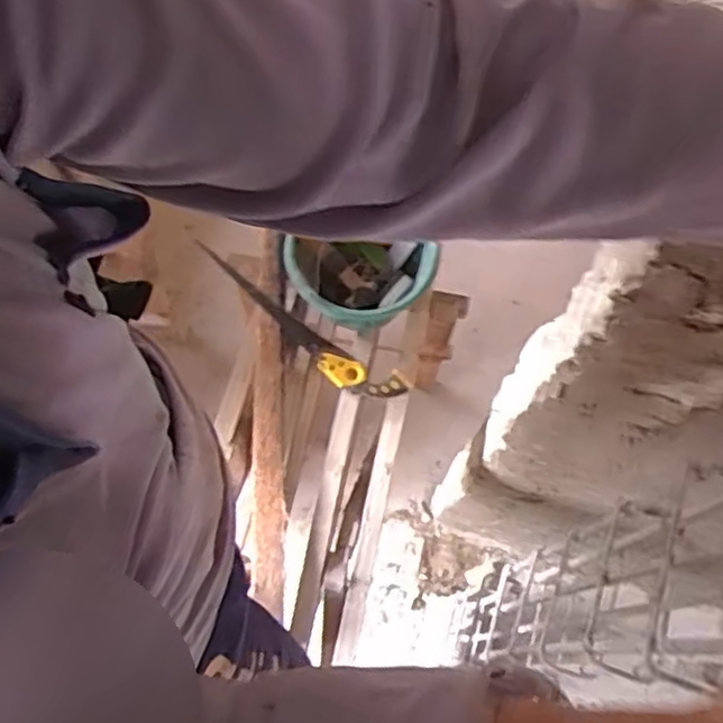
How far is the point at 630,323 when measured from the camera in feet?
2.756

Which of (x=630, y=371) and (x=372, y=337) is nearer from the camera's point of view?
(x=630, y=371)

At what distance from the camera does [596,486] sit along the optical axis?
136.0cm

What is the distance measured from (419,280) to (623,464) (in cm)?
45.8

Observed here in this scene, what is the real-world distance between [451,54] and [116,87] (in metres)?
0.115

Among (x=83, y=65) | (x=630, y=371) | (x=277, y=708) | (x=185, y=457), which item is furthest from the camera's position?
(x=630, y=371)

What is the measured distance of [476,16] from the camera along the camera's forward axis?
26.6cm

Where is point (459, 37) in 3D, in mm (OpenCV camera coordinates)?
(34, -112, 267)

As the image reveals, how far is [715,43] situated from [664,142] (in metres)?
0.035

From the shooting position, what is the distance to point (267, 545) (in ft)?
4.303

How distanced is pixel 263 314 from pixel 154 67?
4.164 ft

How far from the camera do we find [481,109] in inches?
10.60

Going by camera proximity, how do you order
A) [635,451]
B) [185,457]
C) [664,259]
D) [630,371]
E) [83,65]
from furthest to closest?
[635,451], [630,371], [664,259], [185,457], [83,65]

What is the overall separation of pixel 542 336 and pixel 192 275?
1014mm

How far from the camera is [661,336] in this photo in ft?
2.791

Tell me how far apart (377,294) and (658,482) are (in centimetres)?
57.1

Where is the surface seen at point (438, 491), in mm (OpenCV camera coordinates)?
(219, 369, 2200)

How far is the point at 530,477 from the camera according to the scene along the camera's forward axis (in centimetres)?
143.1

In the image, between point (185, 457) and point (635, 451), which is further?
point (635, 451)

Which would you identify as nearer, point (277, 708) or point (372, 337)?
point (277, 708)

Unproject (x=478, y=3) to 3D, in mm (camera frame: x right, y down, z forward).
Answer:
(41, -124, 267)

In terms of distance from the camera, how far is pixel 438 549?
2.138m

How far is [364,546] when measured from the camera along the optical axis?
4.490 feet
